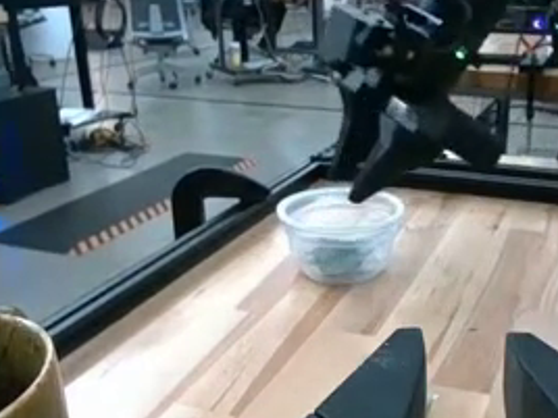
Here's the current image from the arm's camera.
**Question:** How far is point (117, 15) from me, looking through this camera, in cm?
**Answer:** 501.0

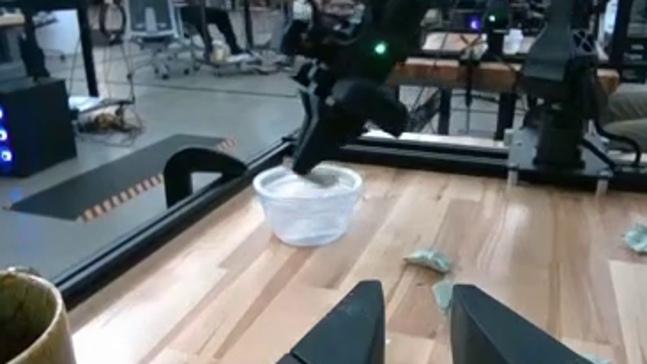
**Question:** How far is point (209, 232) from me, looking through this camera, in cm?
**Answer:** 58.5

